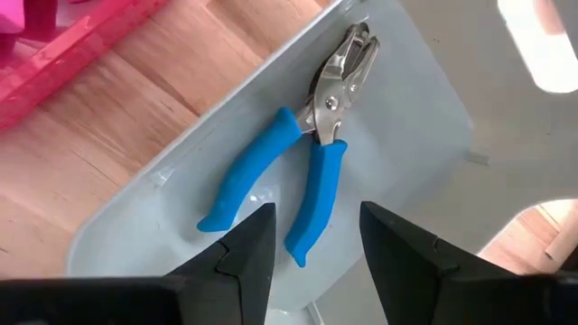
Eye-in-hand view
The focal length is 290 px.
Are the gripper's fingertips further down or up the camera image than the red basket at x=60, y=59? Down.
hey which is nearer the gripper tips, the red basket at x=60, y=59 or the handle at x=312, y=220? The handle.
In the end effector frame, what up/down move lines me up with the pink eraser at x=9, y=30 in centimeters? 6.5cm up.
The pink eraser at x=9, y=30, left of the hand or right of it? Left.
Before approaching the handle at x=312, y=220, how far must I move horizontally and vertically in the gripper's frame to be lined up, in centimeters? 0.1cm left, then 3.2cm down.
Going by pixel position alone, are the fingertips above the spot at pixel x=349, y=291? Yes.
